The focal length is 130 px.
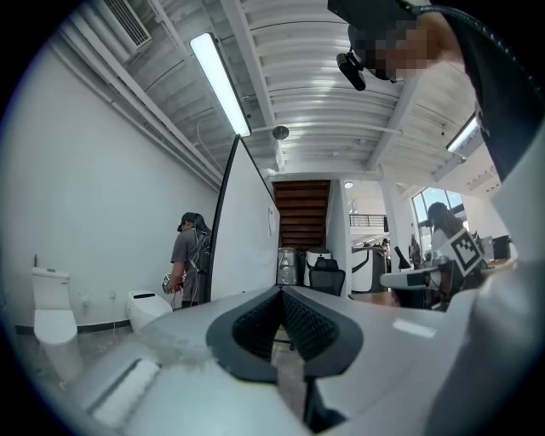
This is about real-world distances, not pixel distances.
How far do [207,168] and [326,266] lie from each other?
8.634ft

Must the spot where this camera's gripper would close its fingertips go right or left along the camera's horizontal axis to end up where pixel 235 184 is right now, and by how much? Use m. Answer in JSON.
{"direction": "left", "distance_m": 0.191}

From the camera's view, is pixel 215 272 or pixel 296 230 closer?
pixel 215 272

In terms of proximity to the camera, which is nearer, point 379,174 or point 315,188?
point 379,174

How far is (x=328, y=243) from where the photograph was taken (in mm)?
3154

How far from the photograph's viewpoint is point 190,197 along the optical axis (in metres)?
2.186

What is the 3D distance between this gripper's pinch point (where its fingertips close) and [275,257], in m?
1.358

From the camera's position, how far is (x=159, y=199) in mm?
1574

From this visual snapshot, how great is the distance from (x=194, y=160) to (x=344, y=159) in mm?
2661

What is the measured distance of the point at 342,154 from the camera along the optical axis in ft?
6.534

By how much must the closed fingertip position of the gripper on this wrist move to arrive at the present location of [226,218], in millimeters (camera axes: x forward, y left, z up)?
(393, 205, 61)

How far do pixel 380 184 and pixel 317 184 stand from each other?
1287mm

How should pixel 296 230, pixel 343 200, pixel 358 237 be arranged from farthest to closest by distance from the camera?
pixel 358 237 > pixel 296 230 > pixel 343 200

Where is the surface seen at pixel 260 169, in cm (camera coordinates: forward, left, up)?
(254.6, 31.7, 104.7)

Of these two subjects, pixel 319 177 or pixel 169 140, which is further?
pixel 319 177

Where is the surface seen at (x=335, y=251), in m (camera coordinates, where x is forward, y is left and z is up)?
(2.458, -1.237, -0.641)

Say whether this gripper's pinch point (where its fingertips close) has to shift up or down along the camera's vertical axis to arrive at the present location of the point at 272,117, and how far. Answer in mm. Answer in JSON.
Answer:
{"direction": "up", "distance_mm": 1309}

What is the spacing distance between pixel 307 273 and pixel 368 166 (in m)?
2.473

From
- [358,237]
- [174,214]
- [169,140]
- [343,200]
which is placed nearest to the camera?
[169,140]

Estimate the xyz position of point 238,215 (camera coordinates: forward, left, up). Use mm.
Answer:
(593, 177, 21)

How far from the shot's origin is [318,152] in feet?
6.684

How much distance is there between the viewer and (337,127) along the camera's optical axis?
1510 mm

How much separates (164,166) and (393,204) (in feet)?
12.730

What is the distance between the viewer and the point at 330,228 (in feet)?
9.790

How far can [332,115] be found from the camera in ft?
4.440

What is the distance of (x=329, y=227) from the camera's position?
3121 millimetres

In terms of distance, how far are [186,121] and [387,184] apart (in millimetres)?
3530
